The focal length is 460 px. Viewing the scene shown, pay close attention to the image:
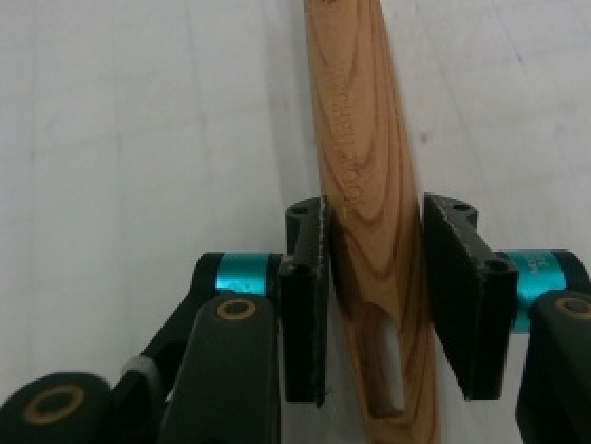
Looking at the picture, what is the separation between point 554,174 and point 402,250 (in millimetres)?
60

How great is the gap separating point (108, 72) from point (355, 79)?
0.081 m

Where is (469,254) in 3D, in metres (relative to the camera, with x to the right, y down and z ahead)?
(0.027, 0.005, 0.069)

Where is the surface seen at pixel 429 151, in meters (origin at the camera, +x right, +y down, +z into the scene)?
(0.036, -0.019, 0.122)

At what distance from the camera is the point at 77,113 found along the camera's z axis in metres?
0.135

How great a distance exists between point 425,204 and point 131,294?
73mm

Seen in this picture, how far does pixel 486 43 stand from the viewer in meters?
0.133

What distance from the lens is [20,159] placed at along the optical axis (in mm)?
131

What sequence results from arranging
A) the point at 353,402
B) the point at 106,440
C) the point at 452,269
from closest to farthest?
1. the point at 106,440
2. the point at 452,269
3. the point at 353,402

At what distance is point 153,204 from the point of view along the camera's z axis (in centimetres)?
12.3

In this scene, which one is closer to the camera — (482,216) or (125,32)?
(482,216)

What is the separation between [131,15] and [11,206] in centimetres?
6.8

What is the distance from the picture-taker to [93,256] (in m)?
0.119

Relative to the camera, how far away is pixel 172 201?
0.402ft

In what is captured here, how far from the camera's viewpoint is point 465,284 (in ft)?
0.228

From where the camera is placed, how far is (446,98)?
0.418ft

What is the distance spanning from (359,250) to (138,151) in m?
0.073

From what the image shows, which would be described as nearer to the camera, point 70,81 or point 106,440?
point 106,440

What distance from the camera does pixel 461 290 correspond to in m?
0.071

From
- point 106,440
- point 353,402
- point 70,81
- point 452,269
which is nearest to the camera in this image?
point 106,440

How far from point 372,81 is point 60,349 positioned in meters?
0.094

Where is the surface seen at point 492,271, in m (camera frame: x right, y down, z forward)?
(0.029, 0.007, 0.065)
